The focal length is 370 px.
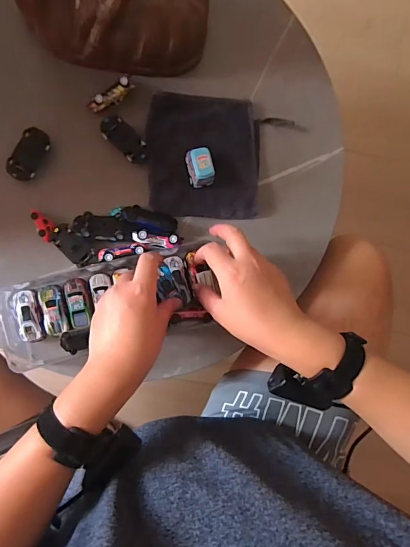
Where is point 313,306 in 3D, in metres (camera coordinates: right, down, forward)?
(0.155, 0.051, 0.541)

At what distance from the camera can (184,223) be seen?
50.5 centimetres

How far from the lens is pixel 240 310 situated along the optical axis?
38.4cm

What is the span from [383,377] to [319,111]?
0.37 metres

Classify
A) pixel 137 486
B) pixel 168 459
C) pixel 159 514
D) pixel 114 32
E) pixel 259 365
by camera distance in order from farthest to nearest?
pixel 259 365
pixel 114 32
pixel 168 459
pixel 137 486
pixel 159 514

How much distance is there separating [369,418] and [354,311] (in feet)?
0.58

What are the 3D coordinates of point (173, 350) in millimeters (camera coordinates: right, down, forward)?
(-44, 106, 489)

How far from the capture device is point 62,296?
0.46m

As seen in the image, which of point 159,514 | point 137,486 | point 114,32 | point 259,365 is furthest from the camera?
point 259,365

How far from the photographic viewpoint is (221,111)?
20.61 inches

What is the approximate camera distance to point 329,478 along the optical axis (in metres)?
0.35

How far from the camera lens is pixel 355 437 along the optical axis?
1.697 feet

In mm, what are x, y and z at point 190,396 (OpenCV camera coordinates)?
(-32, 271, 781)

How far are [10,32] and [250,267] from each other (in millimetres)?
418

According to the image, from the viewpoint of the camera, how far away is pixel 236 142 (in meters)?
0.52

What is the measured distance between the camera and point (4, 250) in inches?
18.69

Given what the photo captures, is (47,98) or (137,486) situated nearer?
(137,486)

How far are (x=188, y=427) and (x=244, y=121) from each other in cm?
40.1

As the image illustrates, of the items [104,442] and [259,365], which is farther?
[259,365]

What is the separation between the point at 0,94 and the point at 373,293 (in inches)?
22.15

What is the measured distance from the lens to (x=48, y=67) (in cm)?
50.5

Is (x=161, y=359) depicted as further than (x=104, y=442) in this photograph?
Yes

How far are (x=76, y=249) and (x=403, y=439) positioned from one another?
42.8cm
